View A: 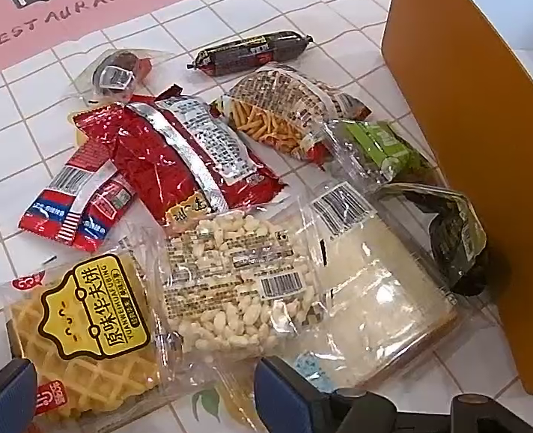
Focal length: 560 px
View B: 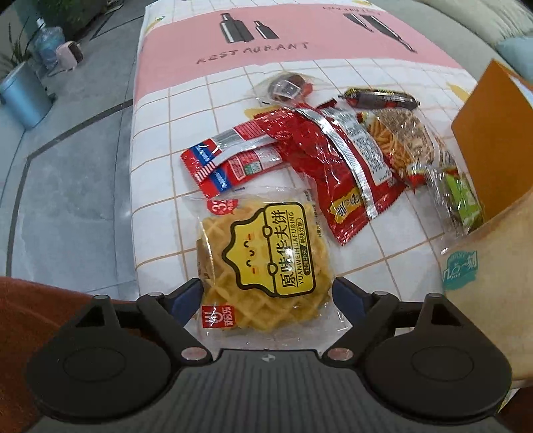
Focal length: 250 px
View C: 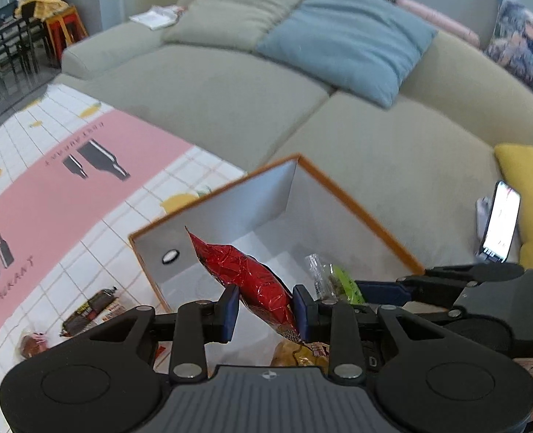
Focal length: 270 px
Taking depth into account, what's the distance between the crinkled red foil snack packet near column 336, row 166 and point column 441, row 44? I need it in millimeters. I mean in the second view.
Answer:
approx. 550 millimetres
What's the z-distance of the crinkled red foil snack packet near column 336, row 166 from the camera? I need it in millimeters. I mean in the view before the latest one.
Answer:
approx. 173 millimetres
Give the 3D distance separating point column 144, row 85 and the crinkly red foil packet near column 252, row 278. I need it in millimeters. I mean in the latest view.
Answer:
approx. 707 millimetres
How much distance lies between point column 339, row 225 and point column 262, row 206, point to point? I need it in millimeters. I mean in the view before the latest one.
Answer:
approx. 65 millimetres
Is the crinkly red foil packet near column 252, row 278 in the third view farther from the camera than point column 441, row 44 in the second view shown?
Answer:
no
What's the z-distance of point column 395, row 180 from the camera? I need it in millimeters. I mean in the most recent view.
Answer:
approx. 470 millimetres
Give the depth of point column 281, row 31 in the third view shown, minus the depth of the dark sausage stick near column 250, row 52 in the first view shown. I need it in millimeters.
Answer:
265 millimetres
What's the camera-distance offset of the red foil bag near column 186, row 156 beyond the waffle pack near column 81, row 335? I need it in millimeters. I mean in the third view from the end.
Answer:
approx. 67 millimetres
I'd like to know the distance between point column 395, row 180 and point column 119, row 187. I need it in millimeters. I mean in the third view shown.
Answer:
approx. 491 millimetres
